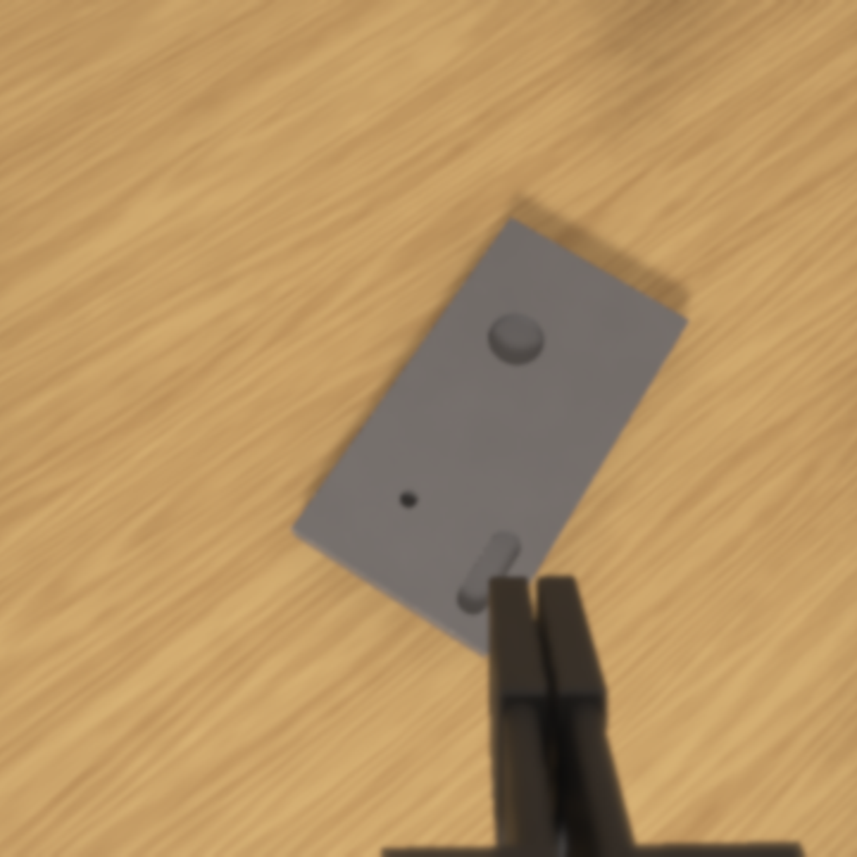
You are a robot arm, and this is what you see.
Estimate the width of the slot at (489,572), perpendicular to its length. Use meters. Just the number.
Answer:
0.01
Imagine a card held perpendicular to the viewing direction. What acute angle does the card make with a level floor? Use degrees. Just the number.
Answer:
18
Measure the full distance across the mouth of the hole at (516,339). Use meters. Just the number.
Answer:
0.02
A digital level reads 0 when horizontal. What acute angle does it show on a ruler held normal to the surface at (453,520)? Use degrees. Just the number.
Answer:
90
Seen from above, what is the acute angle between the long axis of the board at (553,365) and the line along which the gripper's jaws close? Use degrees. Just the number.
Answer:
57
